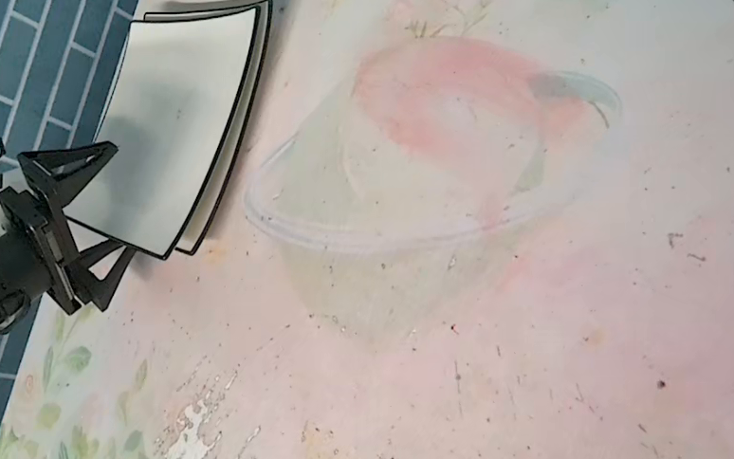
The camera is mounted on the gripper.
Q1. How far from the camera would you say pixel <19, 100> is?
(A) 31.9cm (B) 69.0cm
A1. B

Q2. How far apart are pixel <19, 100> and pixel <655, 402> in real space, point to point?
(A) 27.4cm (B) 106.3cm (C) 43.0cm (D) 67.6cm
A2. D

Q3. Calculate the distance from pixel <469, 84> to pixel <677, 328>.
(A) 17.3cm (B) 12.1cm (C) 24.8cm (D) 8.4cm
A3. A

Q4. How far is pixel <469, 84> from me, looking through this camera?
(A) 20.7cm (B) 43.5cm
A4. B

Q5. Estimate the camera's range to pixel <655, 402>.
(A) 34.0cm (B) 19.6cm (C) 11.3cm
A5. A

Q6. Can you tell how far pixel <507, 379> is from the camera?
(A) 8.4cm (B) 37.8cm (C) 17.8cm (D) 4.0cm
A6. B

